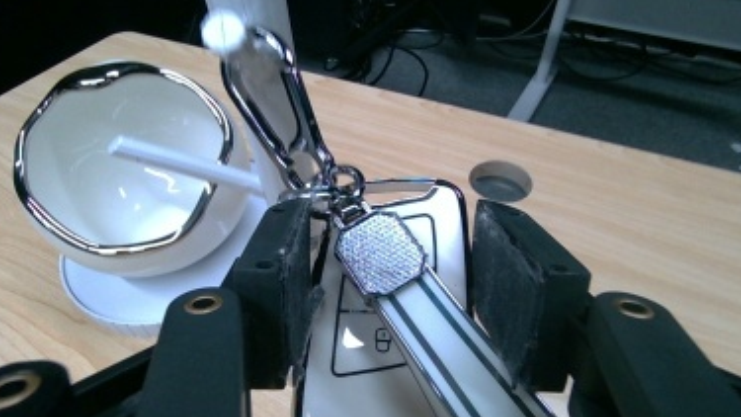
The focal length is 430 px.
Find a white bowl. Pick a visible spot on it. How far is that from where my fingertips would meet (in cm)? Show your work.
Where the fingertips would meet: at (390, 244), depth ≈ 11.2 cm
White bowl: at (135, 218), depth ≈ 30.6 cm
Forward = object depth - fingertip depth = 30.6 - 11.2 = 19.4 cm
Right of the fingertips ≈ -16.7 cm
Down from the fingertips ≈ -0.7 cm
Total distance = √(forward² + right² + down²) = √(19.4² + (-16.7)² + (-0.7)²) = 25.6 cm
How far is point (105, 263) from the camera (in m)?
0.242
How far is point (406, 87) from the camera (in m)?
1.619
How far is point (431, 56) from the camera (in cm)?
176.1
